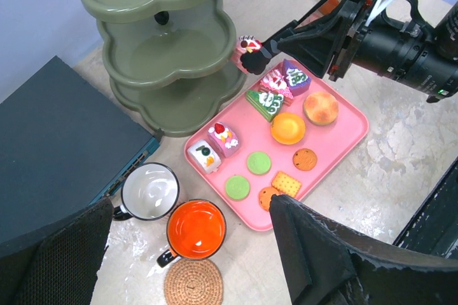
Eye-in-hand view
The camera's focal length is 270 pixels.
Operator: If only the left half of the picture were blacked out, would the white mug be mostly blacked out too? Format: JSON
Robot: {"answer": "yes"}
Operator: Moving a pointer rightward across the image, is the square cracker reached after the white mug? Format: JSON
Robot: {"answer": "yes"}
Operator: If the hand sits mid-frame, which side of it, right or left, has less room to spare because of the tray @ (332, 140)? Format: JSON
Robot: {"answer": "right"}
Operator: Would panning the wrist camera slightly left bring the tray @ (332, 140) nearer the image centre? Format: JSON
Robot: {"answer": "no"}
